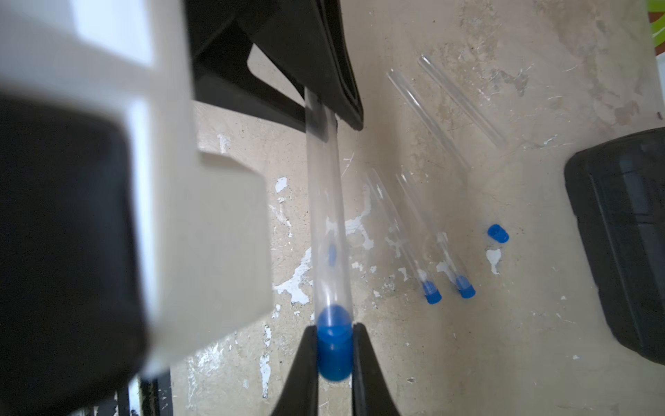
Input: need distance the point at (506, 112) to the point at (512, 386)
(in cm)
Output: 32
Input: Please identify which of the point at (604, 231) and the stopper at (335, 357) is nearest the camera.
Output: stopper at (335, 357)
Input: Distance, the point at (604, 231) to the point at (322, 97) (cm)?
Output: 38
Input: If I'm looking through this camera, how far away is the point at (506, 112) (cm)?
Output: 31
